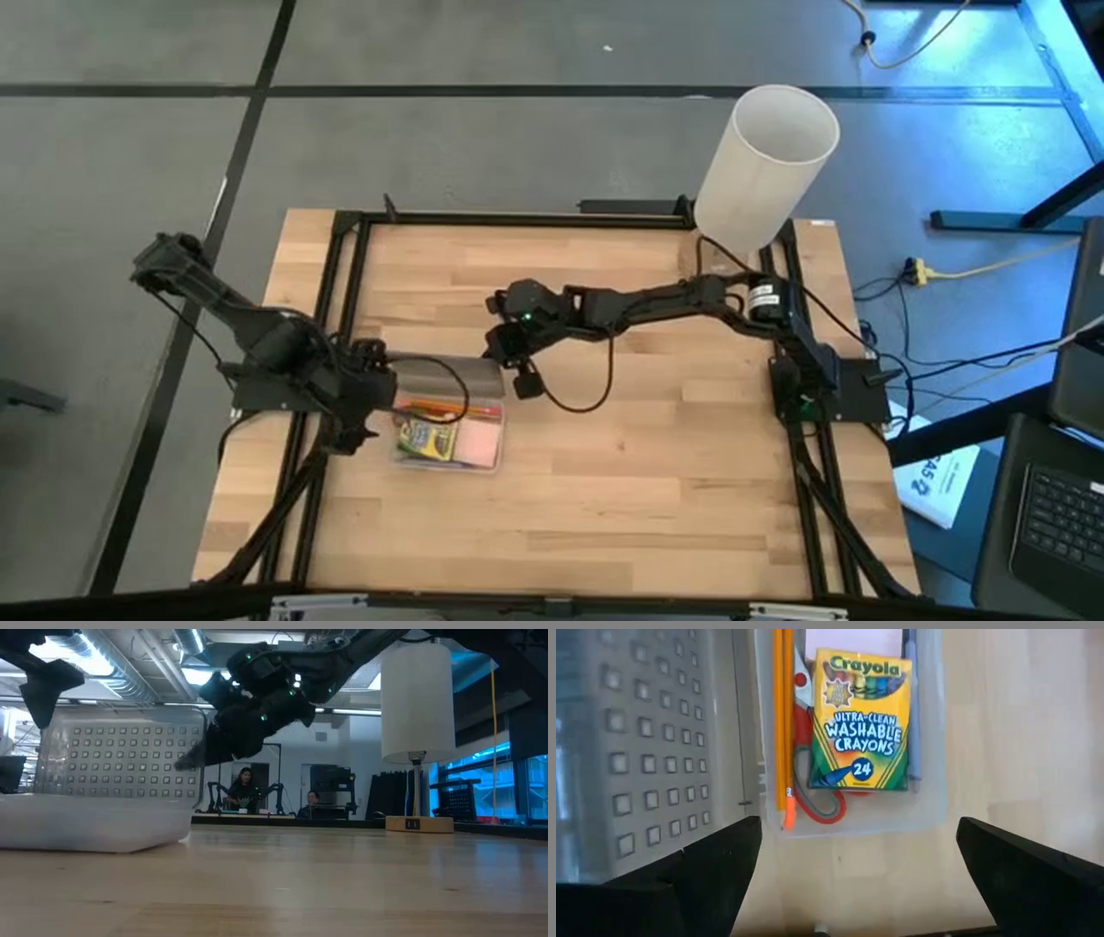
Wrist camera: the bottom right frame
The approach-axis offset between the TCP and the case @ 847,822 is 11.7 centimetres.
